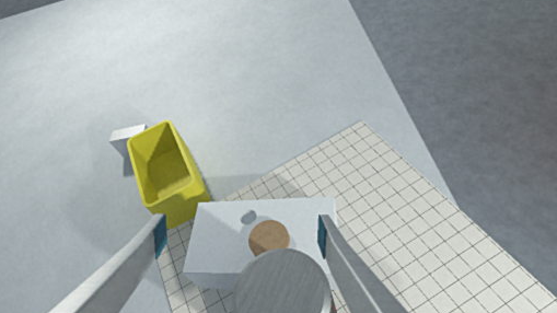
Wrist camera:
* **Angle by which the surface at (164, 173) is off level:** 0°
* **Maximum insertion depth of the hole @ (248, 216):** 0.7 cm
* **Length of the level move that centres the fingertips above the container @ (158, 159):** 24.0 cm
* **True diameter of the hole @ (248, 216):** 1.8 cm
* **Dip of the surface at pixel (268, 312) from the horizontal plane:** 0°
